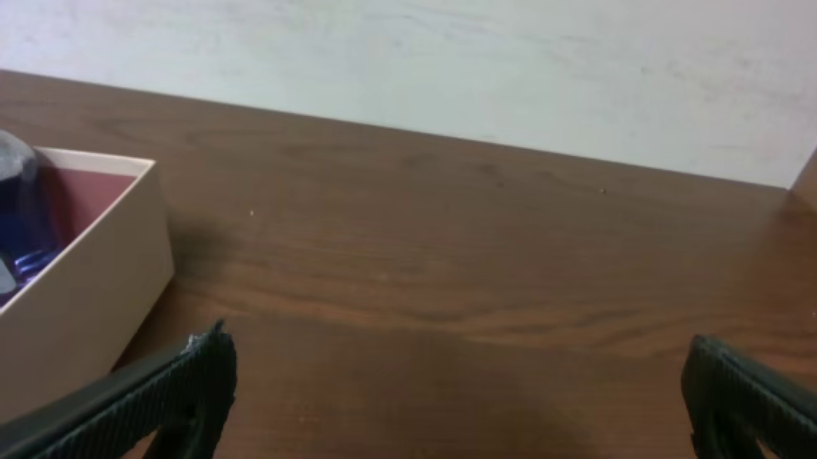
left or right for the bottle
Use a full sentence.
Answer: Compared with the jaws, the bottle is off to the left.
4 inches forward along the gripper axis — would that still leave it short of the bottle?
Answer: Yes.
